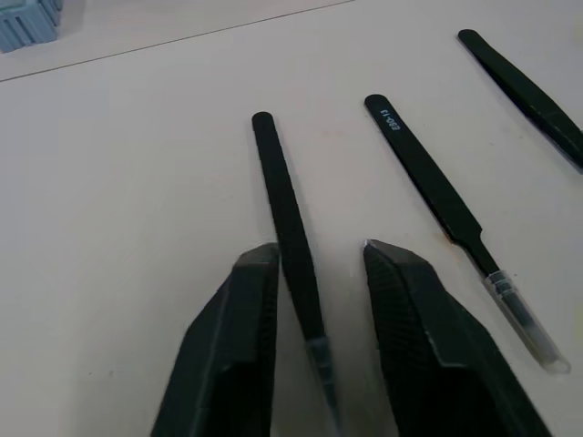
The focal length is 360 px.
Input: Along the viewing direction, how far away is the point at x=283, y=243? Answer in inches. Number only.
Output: 4.1
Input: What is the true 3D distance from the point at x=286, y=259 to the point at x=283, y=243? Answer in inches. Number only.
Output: 0.2
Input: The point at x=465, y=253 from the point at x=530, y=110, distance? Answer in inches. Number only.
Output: 2.7
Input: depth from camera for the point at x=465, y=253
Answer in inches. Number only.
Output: 4.0
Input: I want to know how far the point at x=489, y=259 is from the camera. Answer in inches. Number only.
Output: 3.9
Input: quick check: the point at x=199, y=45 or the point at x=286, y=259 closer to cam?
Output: point at x=286, y=259
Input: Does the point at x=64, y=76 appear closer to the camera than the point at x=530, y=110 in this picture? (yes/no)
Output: No
